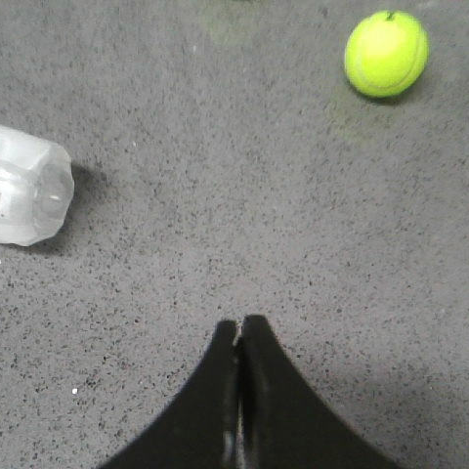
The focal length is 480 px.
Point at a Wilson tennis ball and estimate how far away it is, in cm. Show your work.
Pixel: (386, 53)
Edge pixels: (345, 54), (428, 54)
Span in the image = 428 - 345 = 83 px
Actual span ~ 6.7 cm
Depth = focal length * actual span / span in the image = 480 * 6.7 / 83 = 38.7 cm
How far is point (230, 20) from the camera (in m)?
0.474
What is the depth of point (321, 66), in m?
0.453
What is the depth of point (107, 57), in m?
0.436
